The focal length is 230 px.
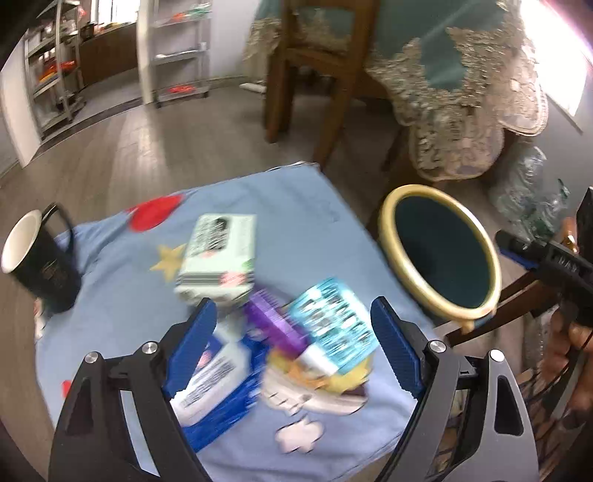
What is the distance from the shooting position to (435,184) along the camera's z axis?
38.7cm

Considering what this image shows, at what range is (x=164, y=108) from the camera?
1012mm

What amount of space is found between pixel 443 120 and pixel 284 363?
439 mm

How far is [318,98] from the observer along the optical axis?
1.296 meters

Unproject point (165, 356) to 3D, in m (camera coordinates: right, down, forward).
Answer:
(-0.045, 0.040, 0.065)

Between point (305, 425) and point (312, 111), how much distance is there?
1.330 m

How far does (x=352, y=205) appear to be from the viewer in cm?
70.7

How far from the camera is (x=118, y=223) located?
250mm

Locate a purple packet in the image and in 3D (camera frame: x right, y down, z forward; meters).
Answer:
[272, 323], at (-0.019, 0.076, 0.206)

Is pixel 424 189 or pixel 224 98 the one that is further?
pixel 224 98

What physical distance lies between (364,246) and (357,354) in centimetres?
14.8

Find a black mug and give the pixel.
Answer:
(35, 267)

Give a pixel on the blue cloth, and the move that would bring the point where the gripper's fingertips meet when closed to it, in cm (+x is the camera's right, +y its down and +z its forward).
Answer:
(111,297), offset (-21.9, 3.0, 7.4)

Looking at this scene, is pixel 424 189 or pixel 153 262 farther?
pixel 424 189

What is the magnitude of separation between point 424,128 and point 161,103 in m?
1.419

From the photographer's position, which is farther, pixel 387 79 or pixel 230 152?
pixel 230 152

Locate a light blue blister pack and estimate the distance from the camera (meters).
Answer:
(334, 323), 0.227 meters

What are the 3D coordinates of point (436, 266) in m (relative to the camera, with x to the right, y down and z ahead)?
(0.324, 0.053, 0.444)

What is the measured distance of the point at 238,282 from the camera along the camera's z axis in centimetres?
20.0

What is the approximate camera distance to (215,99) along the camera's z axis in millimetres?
1118

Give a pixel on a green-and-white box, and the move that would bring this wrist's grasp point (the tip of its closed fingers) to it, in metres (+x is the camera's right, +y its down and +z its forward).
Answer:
(219,256), offset (-0.075, -0.021, 0.092)

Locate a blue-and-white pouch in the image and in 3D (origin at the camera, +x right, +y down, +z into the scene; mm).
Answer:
(215, 382), at (-66, 118, 159)

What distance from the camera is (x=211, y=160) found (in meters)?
0.748
